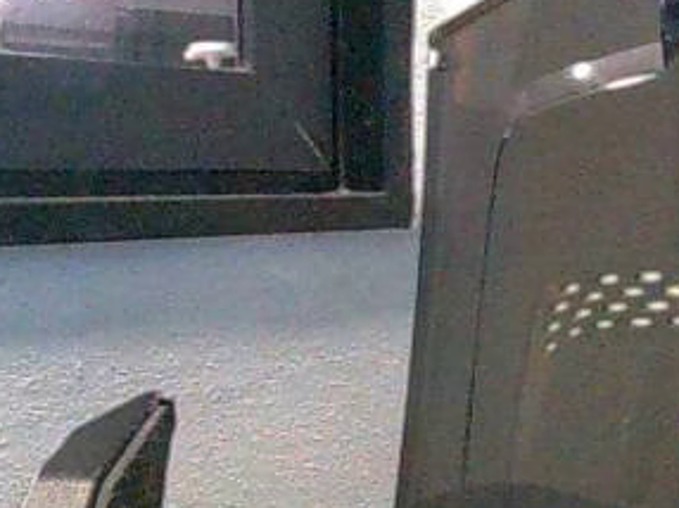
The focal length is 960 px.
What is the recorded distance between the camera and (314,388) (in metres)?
0.609

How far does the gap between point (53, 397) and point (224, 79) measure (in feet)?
0.727

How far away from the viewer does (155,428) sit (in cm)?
10.1

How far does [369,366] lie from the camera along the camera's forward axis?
2.088ft

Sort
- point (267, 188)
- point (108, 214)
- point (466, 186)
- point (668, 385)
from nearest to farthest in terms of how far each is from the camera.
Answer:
point (668, 385) < point (466, 186) < point (108, 214) < point (267, 188)

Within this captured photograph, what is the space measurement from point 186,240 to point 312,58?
0.156 metres

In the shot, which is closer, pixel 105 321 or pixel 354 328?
pixel 105 321

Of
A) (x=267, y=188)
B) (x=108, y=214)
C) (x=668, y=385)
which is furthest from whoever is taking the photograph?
(x=267, y=188)

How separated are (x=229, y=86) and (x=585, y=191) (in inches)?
11.13

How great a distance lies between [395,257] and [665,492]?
12.55 inches

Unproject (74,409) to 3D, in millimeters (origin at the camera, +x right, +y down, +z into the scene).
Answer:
(-144, 85, 513)

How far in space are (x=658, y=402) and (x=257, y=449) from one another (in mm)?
286

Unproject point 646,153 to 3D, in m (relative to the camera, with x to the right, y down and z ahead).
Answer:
(0.116, -0.038, 0.360)

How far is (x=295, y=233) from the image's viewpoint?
1.999 ft

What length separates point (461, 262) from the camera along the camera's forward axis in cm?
43.8

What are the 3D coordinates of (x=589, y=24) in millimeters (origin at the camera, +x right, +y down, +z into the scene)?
(99, -90, 377)

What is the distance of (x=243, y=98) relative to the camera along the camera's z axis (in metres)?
0.604

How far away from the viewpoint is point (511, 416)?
16.37 inches

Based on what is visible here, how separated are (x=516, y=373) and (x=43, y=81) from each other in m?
0.303

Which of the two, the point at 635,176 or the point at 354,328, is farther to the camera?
the point at 354,328

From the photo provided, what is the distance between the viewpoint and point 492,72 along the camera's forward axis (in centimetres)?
42.1

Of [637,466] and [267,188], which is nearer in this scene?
[637,466]

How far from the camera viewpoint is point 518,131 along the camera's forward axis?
0.411 metres
